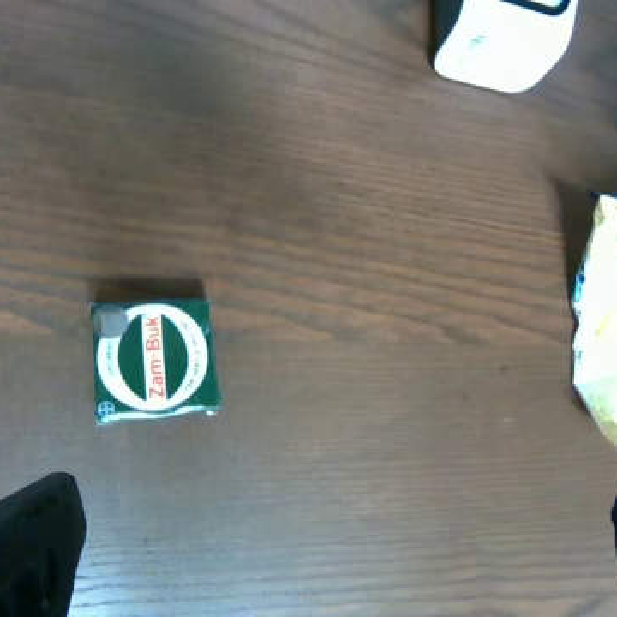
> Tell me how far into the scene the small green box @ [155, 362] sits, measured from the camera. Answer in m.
The distance between the lens and the small green box @ [155, 362] is 0.293 m.
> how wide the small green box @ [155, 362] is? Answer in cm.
For the small green box @ [155, 362], the width is 6.0 cm.
